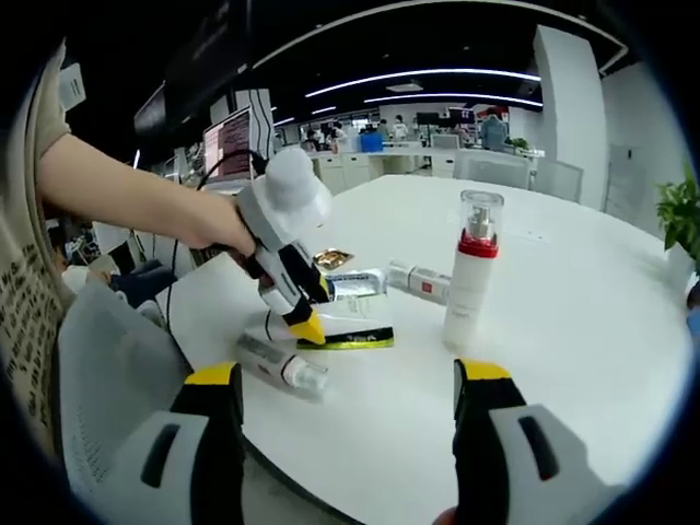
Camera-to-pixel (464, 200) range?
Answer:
6.8 inches.
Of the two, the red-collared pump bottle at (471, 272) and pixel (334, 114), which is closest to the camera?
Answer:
The red-collared pump bottle at (471, 272).
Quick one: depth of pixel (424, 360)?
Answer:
8.7 inches.
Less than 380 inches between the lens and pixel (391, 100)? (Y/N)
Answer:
Y.
